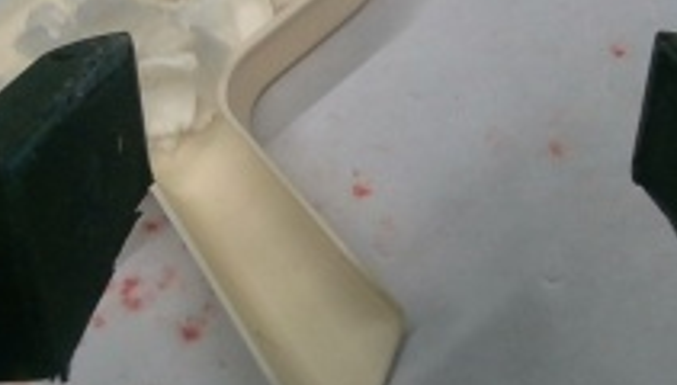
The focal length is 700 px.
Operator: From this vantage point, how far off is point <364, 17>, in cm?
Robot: Approx. 18.6 cm.
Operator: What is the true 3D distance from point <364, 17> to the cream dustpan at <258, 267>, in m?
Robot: Approx. 0.073 m.
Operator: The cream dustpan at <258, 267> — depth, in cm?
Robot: Approx. 16.6 cm.
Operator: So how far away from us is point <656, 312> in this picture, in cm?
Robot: Approx. 13.7 cm.
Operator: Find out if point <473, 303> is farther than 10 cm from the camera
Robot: Yes.
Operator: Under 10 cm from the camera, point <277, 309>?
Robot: No.
